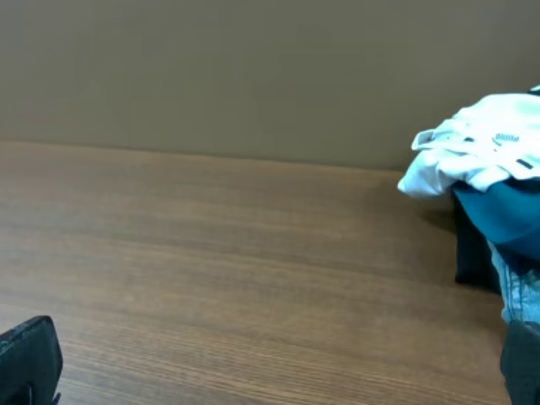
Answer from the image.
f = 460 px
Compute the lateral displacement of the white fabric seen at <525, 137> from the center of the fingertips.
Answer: Roughly 20.0 cm to the right for the white fabric seen at <525, 137>.
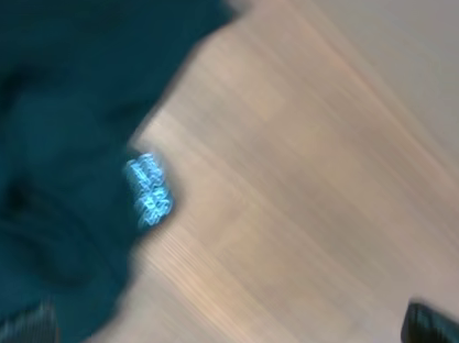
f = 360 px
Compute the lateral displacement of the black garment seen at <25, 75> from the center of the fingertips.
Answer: Roughly 15.8 cm to the left for the black garment.
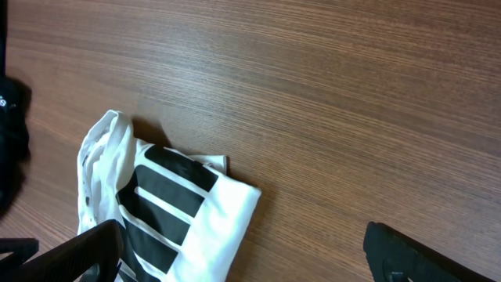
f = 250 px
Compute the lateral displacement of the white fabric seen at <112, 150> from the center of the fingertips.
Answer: Roughly 15.4 cm to the left for the white fabric.
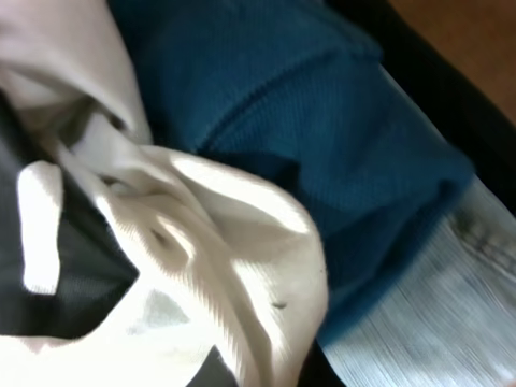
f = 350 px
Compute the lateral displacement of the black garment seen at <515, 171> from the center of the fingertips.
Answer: Roughly 9.4 cm to the right for the black garment seen at <515, 171>.
